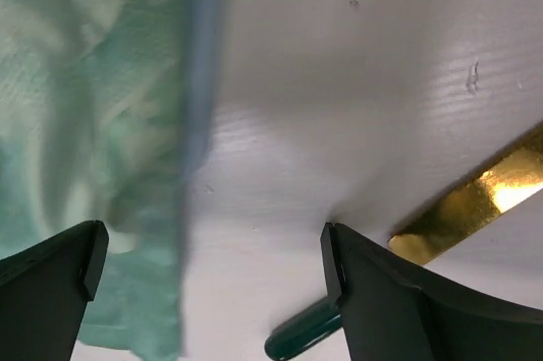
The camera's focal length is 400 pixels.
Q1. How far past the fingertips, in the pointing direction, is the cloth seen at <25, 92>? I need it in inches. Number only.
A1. 1.2

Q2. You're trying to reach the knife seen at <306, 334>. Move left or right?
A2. right

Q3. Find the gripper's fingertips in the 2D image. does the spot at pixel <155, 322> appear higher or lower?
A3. lower

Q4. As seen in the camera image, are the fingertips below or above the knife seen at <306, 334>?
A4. above

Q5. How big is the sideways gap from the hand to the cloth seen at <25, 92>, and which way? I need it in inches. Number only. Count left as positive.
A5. 2.6

